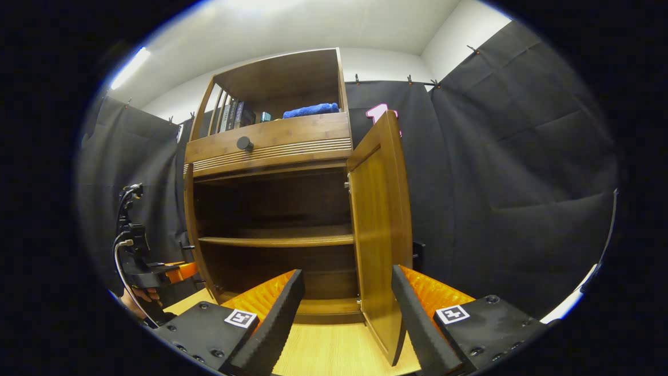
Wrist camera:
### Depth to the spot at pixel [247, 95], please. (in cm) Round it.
roughly 81 centimetres

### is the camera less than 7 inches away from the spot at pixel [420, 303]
yes

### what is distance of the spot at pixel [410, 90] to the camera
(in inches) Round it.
roughly 43 inches

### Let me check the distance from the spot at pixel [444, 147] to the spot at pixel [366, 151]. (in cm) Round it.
roughly 104 centimetres

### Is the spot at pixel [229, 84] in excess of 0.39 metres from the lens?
yes

